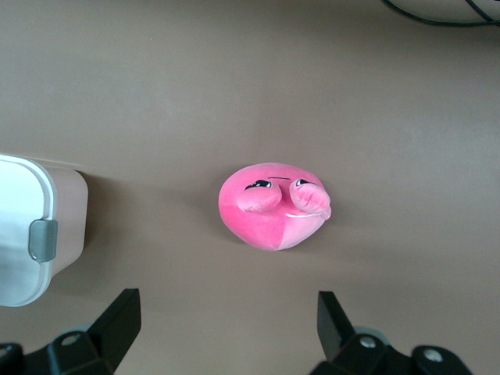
The horizontal offset in the image from the tool tip to the toy at pixel (273, 203) is 4.2 cm to the right.
The remaining forward travel before the fingers are even with the toy at pixel (273, 203) is 23.6 cm.
In the wrist camera image, the vertical offset of the lid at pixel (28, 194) from the gripper's pointing line is 1.8 cm up.
In gripper coordinates, the vertical delta from the gripper's pointing axis to the toy at pixel (273, 203) is 1.3 cm up.
Along the tool axis, the lid sits beyond the tool tip by 28.9 cm.
The lid is positioned to the gripper's left.
